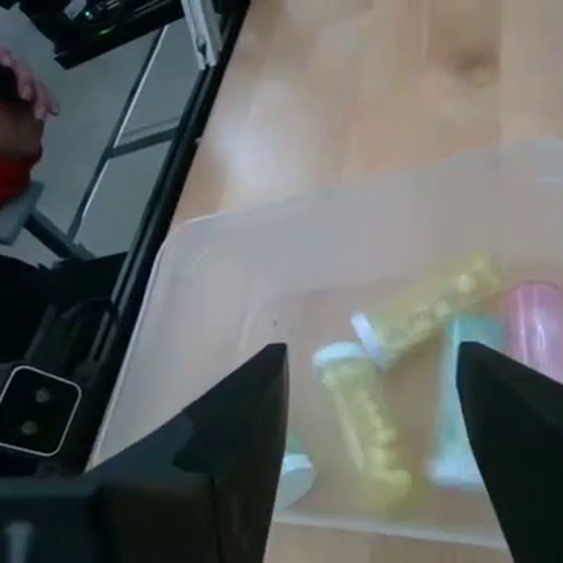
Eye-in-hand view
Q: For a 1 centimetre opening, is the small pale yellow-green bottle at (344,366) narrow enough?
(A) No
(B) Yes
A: (A)
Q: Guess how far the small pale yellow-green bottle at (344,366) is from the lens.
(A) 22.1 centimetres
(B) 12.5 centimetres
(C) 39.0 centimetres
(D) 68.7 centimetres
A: (A)
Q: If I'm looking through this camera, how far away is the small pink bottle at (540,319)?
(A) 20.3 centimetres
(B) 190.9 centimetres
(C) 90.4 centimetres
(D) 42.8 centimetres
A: (A)
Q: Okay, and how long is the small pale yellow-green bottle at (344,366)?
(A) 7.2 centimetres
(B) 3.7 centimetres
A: (A)
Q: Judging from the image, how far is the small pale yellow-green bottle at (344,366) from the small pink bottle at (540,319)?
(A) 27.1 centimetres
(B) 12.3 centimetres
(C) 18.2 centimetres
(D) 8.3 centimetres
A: (D)
